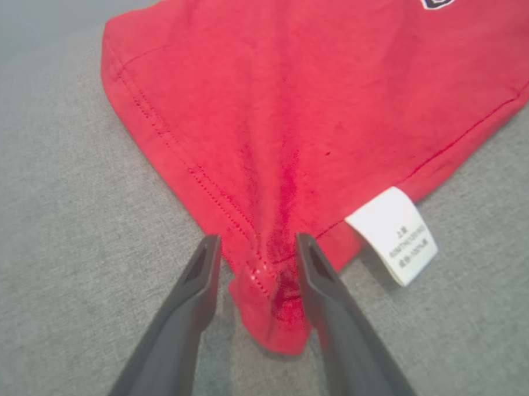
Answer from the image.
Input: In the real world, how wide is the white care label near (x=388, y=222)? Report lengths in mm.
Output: The white care label near (x=388, y=222): about 30 mm.
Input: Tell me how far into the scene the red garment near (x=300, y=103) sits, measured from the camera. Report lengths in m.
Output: 0.145 m, roughly.
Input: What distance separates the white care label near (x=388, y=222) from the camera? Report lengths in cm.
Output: Maybe 10.6 cm.
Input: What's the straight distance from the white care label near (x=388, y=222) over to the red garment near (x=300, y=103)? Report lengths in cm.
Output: It comes to 7.4 cm.
